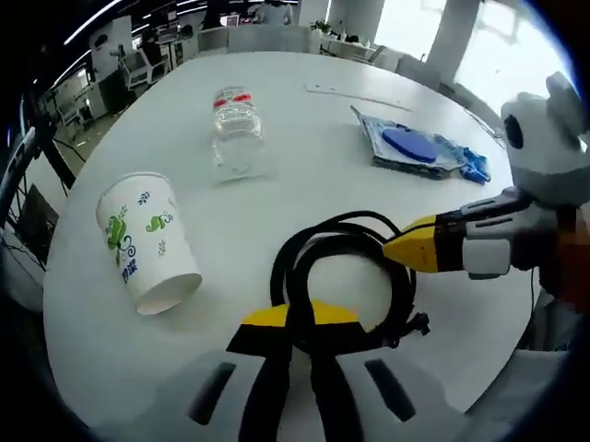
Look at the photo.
Input: Work out whether pixel (458, 192) or pixel (247, 314) is the more distant one.
Output: pixel (458, 192)
Input: Which is at a greater distance from the camera, pixel (157, 282) or pixel (350, 94)?
Output: pixel (350, 94)
Input: Find the depth of pixel (405, 350). Answer in inches. Number only.
Output: 4.4
